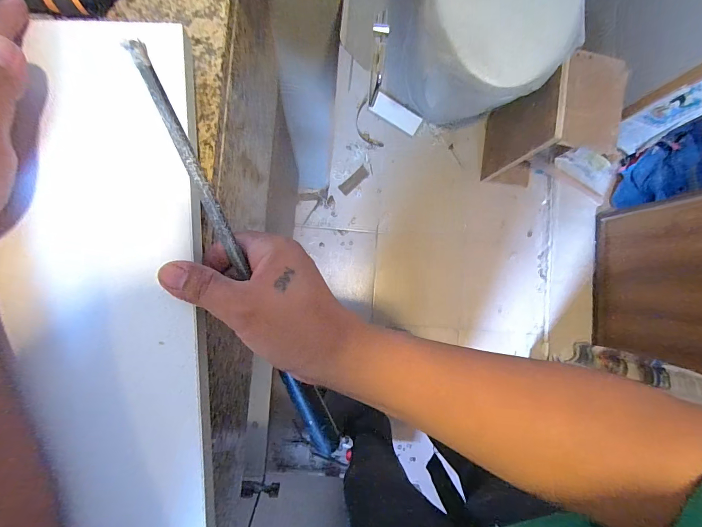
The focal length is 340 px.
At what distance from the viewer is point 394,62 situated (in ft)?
4.011

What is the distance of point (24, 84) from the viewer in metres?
0.198

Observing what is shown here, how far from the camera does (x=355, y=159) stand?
1.189 meters

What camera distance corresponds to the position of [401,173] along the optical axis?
1196 millimetres

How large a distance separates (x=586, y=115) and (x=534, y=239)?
1.550 ft

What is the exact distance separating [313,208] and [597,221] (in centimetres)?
98.9

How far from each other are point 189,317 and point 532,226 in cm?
126.6

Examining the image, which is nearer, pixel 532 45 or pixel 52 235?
pixel 52 235

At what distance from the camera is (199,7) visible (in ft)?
0.904

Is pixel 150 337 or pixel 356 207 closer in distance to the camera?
pixel 150 337

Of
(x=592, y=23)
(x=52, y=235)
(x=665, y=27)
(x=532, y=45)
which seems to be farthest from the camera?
(x=592, y=23)

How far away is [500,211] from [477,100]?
1.577 ft

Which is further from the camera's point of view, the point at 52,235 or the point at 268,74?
the point at 268,74

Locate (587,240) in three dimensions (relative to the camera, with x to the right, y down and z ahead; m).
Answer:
(0.830, -0.081, 1.209)

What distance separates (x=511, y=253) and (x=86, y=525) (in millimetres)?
1284

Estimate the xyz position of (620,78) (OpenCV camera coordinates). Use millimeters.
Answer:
(652, -447, 836)

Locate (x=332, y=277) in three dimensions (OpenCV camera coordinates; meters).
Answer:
(-0.060, 0.045, 1.150)

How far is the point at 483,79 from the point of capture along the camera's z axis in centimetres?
80.5

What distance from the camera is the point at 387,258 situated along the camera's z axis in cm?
119.3

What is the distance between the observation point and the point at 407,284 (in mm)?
1208

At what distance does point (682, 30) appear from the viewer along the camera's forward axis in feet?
2.836

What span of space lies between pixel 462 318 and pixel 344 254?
48.3 centimetres

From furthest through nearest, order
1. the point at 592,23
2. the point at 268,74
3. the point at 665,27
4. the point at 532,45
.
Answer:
the point at 592,23, the point at 665,27, the point at 532,45, the point at 268,74
